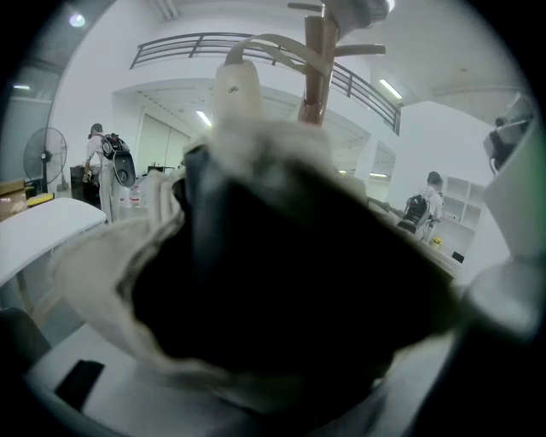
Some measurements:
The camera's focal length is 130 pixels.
what's the gap in depth from pixel 371,147 to pixel 166,119
In meters, please. 0.99
Work out how far pixel 376,128 is from pixel 175,148. In meters, please. 6.48
Which sits in front relative to the camera, pixel 168,142 or pixel 363,170? pixel 363,170
Of pixel 175,148 and pixel 376,128, which one is farther from the camera? pixel 175,148
Estimate the real-world distance between pixel 165,147 and pixel 371,147. In meters, please. 6.09
depth of pixel 165,147
In meters, please. 3.49
